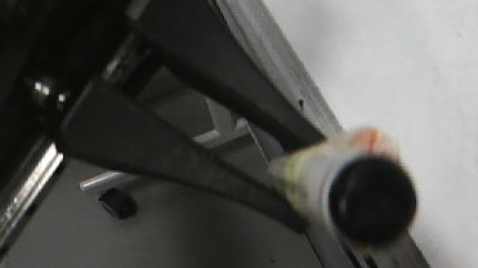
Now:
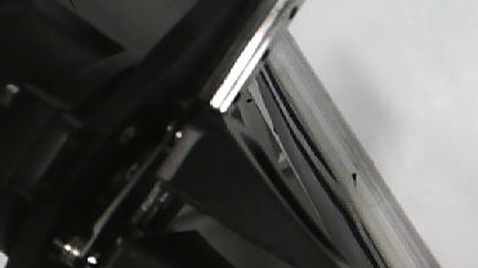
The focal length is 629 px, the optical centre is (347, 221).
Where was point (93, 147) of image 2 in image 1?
moved
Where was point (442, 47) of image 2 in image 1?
out of view
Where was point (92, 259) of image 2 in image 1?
moved
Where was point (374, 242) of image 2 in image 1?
hidden
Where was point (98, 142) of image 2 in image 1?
moved
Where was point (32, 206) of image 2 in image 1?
moved
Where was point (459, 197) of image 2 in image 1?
[394, 117]
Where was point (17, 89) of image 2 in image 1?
moved
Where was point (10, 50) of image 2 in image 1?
moved
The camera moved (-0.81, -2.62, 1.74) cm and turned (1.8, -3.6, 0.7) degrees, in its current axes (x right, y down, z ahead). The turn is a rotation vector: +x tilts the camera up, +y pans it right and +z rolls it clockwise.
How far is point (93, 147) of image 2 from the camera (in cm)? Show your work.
Match in image 1: it moved, so can't triangulate
Depth ≈ 14.8 cm
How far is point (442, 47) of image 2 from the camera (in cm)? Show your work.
Match in image 1: out of view, so can't triangulate
Depth ≈ 25.1 cm
